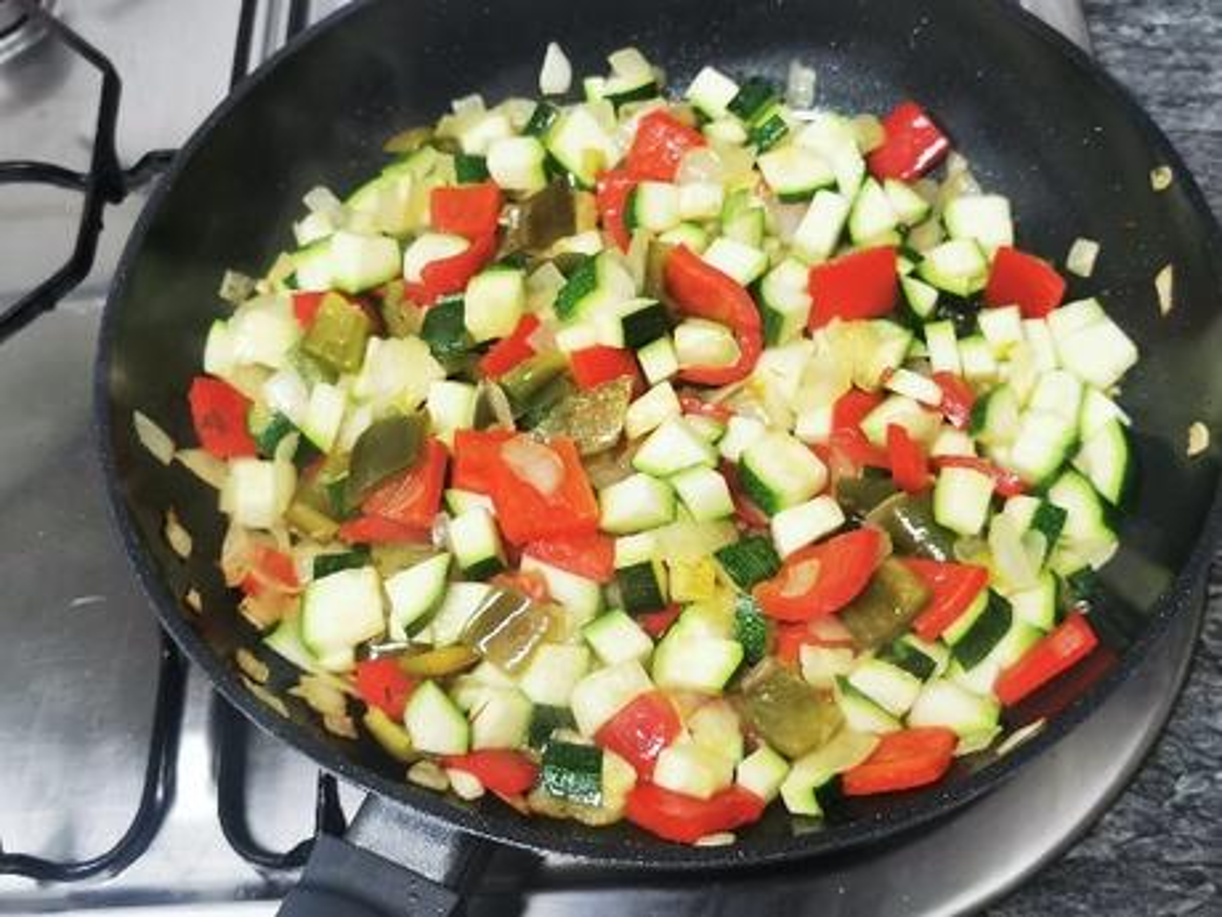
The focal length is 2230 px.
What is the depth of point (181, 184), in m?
0.57
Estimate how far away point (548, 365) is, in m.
0.56
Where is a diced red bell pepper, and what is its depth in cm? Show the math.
Location: (715, 306)
Endpoints: (681, 245), (745, 376)
Size in pixels = √((745 − 681)² + (376 − 245)²) = 146 px
Actual size ≈ 3.8 cm
Depth = focal length × actual size / size in pixels = 2230 × 3.8 / 146 = 58.0 cm
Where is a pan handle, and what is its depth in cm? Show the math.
Location: (386, 870)
Endpoints: (288, 894), (490, 851)
Size in pixels = √((490 − 288)² + (894 − 851)²) = 207 px
Actual size ≈ 4.4 cm
Depth = focal length × actual size / size in pixels = 2230 × 4.4 / 207 = 47.4 cm
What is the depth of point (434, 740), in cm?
51.8
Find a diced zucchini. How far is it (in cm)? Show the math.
Location: (779, 471)
Endpoints: (739, 466), (824, 479)
Size in pixels = √((824 − 739)² + (479 − 466)²) = 86 px
Actual size ≈ 2.1 cm
Depth = focal length × actual size / size in pixels = 2230 × 2.1 / 86 = 54.5 cm
